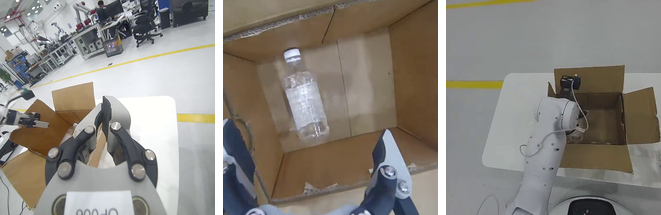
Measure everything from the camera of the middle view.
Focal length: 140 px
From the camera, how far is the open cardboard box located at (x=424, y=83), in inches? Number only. 10.3
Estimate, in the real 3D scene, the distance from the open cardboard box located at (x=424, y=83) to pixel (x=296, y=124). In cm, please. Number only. 23.5
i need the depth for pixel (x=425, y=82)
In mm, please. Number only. 258
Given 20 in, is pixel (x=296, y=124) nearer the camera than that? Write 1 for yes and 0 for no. 1
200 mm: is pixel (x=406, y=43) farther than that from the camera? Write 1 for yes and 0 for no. 1
